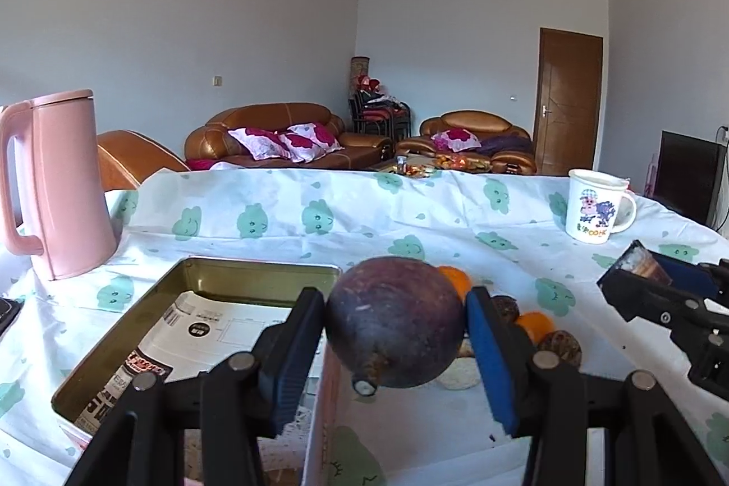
The large purple fruit measures 45 millimeters across.
For the large purple fruit versus the white cartoon mug, closer to the camera is the large purple fruit.
